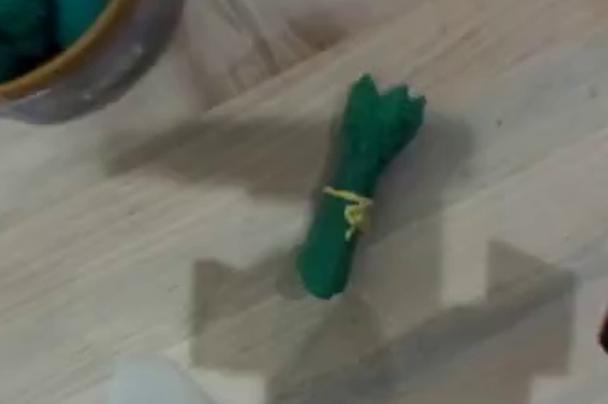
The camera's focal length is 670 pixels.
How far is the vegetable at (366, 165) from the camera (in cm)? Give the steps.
Actual span ≈ 9.5 cm
Opposite edges: (325, 298), (390, 88)
Span in the image = √((390 − 325)² + (298 − 88)²) = 220 px
Distance = focal length × actual span ÷ span in the image = 670 × 9.5 ÷ 220 = 28.9 cm
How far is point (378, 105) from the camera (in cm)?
28.8
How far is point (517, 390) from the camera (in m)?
0.330
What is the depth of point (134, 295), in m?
0.317
